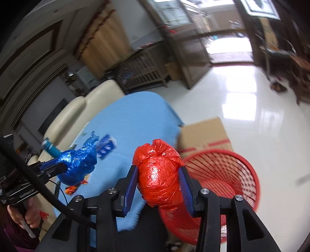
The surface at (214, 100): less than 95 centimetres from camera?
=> no
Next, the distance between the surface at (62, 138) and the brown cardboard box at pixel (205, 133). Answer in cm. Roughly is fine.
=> 107 centimetres
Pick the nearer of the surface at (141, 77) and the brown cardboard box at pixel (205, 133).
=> the brown cardboard box at pixel (205, 133)
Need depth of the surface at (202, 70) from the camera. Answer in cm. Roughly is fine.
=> 172 centimetres
